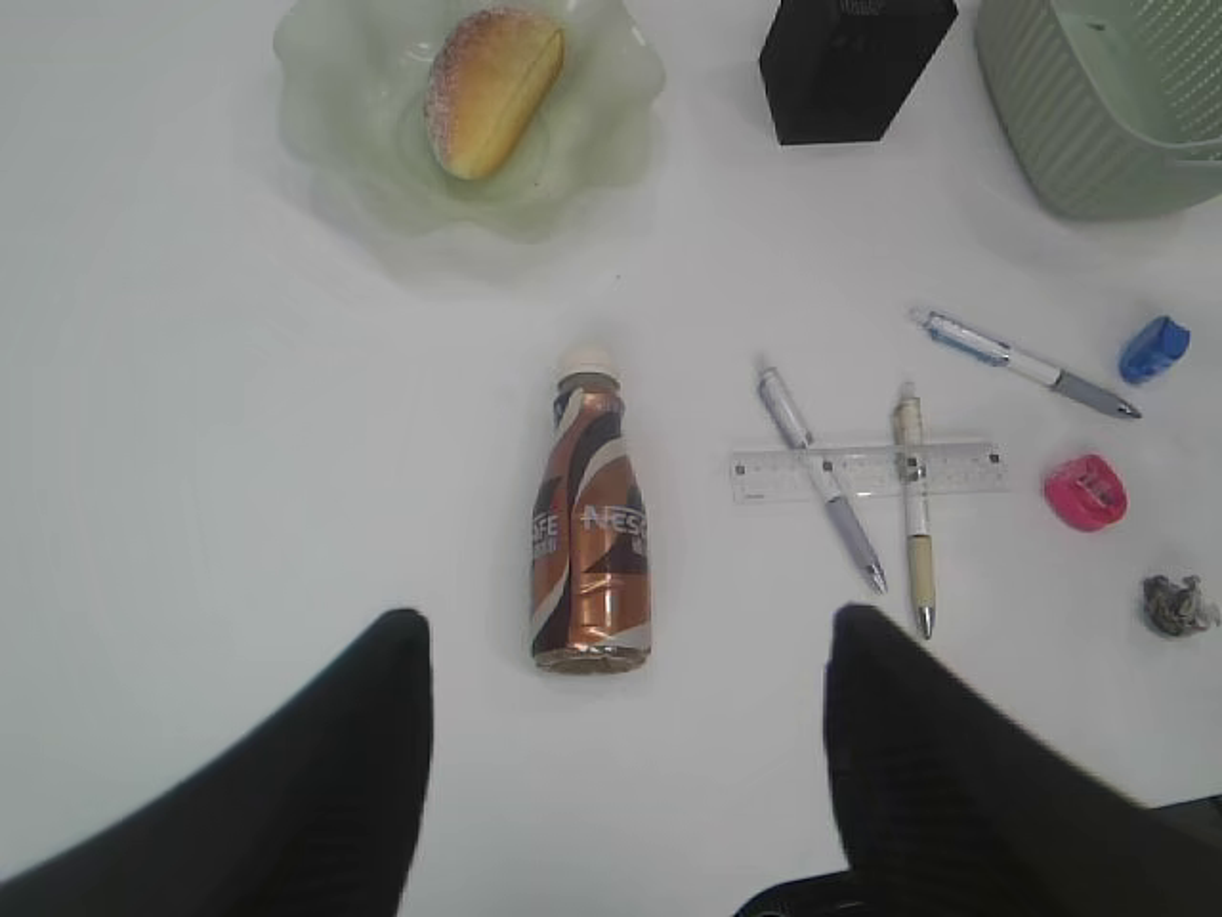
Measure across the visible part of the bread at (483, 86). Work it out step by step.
Actual span ≈ 6.1 cm
Endpoints: (435, 57), (532, 115)
Span in pixels = √((532 - 435)² + (115 - 57)²) = 113 px
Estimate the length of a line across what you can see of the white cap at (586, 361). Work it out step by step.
Actual span ≈ 2.8 cm
Endpoints: (560, 360), (614, 364)
Span in pixels = √((614 - 560)² + (364 - 360)²) = 54 px
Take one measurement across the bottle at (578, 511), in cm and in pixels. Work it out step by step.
Actual span ≈ 5.2 cm
Endpoints: (535, 511), (644, 511)
Span in pixels = 644 - 535 = 109 px
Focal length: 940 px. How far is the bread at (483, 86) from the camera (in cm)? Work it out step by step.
Depth = focal length × actual span / span in pixels = 940 × 6.1 / 113 = 50.7 cm
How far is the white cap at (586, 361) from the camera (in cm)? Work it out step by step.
Depth = focal length × actual span / span in pixels = 940 × 2.8 / 54 = 48.7 cm
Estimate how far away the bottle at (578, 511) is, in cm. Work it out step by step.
Depth = focal length × actual span / span in pixels = 940 × 5.2 / 109 = 44.8 cm
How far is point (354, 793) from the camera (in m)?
0.089
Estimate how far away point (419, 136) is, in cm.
56.4
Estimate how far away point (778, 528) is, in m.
0.508
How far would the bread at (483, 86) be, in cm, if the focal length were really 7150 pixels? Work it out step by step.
Depth = focal length × actual span / span in pixels = 7150 × 6.1 / 113 = 386.0 cm
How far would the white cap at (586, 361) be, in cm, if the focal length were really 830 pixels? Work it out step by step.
Depth = focal length × actual span / span in pixels = 830 × 2.8 / 54 = 43.0 cm
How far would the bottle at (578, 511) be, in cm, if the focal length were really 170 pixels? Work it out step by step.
Depth = focal length × actual span / span in pixels = 170 × 5.2 / 109 = 8.1 cm
